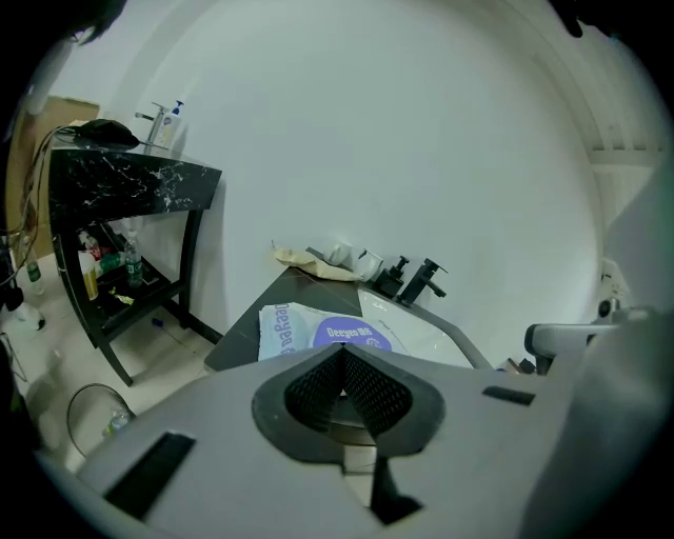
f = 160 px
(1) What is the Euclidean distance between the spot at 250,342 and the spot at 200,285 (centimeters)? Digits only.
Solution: 71.7
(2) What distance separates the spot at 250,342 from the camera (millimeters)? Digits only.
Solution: 140
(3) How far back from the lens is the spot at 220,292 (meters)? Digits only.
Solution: 0.601
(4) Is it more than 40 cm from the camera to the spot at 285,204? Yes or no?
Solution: Yes.
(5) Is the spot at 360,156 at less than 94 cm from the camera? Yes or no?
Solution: Yes.
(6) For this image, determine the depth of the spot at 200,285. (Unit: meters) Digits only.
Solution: 0.596
